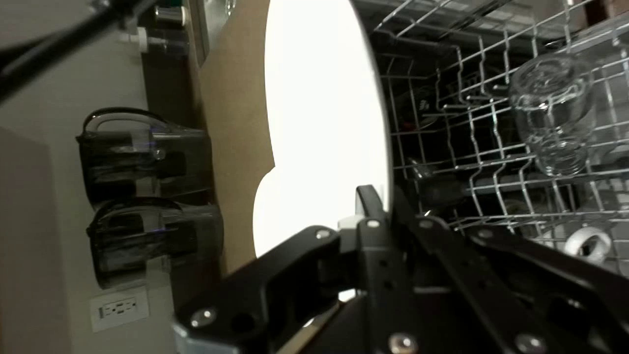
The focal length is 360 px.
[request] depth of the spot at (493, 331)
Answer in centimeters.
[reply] Around 7.4 cm
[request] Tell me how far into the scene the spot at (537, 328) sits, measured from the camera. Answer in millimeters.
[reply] Around 73 mm
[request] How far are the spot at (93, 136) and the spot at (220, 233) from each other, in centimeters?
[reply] Around 32.6 cm
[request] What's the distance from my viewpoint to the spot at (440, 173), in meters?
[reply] Around 0.644 m
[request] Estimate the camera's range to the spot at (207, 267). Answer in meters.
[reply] Around 0.957 m
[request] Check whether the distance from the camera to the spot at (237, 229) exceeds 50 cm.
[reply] Yes
